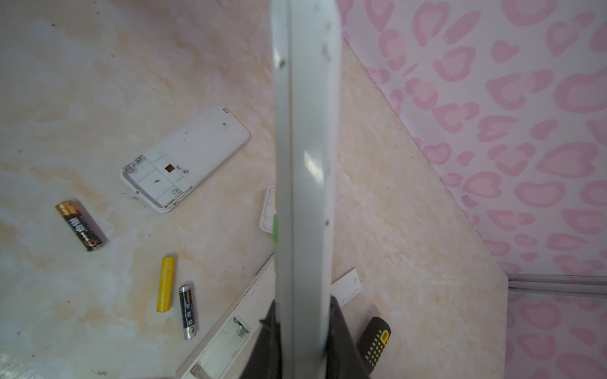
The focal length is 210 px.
- Camera-to-point at 540,92 range? In inches, please. Number only.
= 14.3
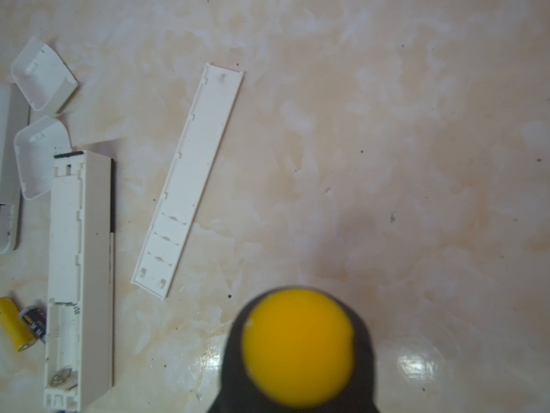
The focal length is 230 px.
- Camera-to-point at 432,248 range? In inches, please. Number only.
= 4.7
